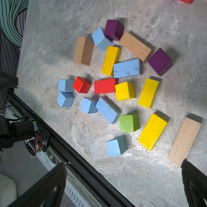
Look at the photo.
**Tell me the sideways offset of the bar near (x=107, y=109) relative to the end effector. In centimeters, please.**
left: 3.2 cm

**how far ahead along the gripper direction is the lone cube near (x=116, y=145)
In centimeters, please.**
11.3 cm

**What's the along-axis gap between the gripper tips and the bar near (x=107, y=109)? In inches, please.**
6.6 in

